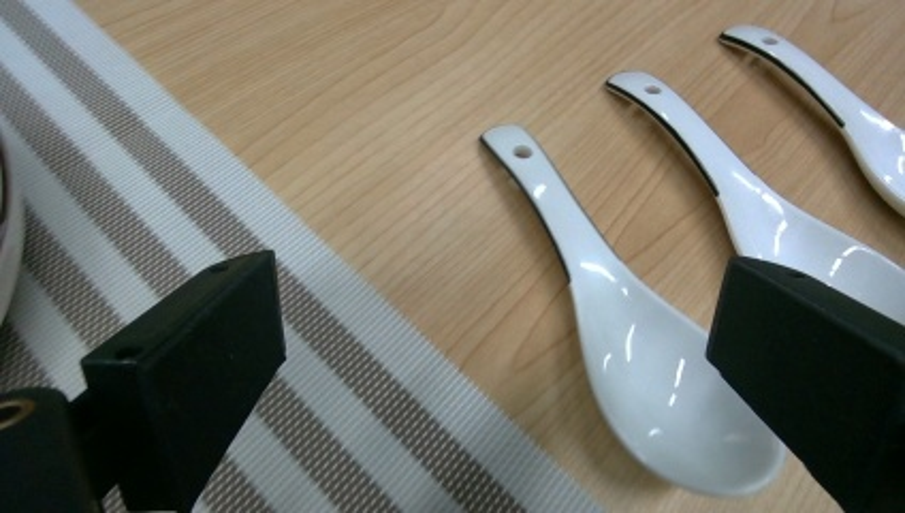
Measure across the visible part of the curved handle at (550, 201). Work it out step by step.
True span ≈ 1.3 cm
Edge pixels: (536, 211), (568, 189)
Apparent span = √((568 - 536)² + (211 - 189)²) = 39 px
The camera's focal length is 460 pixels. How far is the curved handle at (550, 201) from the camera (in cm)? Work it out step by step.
Distance from the camera = focal length · true span / apparent span = 460 · 1.3 / 39 = 15.3 cm
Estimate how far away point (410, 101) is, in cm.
18.4
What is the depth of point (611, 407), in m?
0.127
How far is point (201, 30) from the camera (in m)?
0.196
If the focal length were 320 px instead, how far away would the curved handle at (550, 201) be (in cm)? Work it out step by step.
Distance from the camera = focal length · true span / apparent span = 320 · 1.3 / 39 = 10.7 cm
